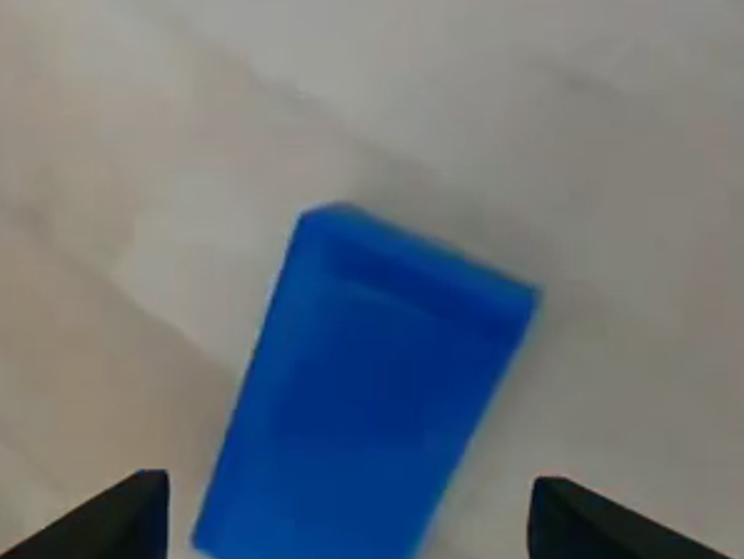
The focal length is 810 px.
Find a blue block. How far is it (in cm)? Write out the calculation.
Location: (395, 323)
Opposite edges: (249, 369), (453, 468)
Span in the image = √((453 - 249)² + (468 - 369)²) = 227 px
Physical span ≈ 3.4 cm
Depth = focal length · physical span / span in the image = 810 · 3.4 / 227 = 12.1 cm
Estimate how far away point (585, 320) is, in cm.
11.6
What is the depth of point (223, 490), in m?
0.133
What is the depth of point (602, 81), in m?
0.106
